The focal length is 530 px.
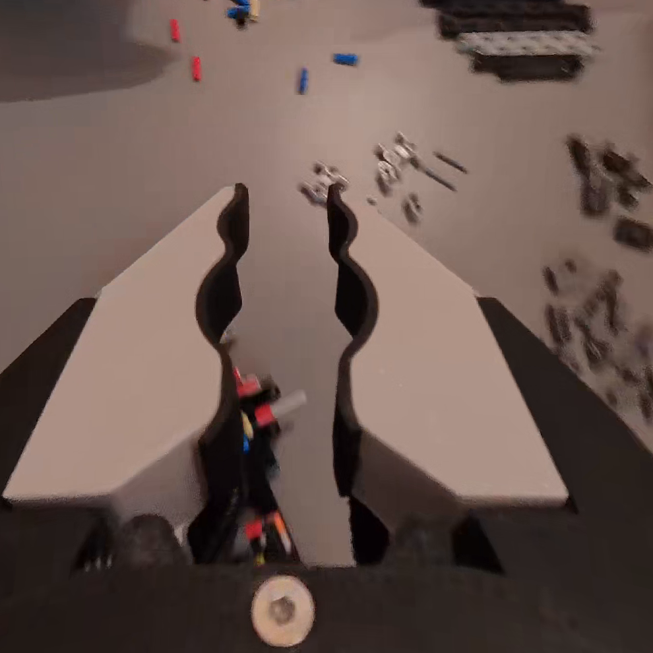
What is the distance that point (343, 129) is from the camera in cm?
32.5

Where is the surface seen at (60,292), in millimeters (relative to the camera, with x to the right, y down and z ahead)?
(-153, -22, 292)

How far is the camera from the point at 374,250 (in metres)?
0.11

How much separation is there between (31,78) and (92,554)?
34.8cm

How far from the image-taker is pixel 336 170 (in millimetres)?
320

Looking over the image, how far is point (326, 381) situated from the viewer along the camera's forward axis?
302mm

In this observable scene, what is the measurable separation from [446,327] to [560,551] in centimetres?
3.6

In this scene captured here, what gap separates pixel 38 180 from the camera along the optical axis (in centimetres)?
29.9

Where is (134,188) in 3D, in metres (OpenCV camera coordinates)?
(-0.118, -0.085, 0.305)

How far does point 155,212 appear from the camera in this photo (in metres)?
0.30

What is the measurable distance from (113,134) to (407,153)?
18.4 cm

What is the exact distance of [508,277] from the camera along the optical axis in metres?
0.32

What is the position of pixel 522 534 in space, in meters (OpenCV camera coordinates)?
(0.021, 0.022, 0.066)

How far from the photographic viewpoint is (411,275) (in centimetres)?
10.1

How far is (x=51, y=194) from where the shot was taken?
0.979ft
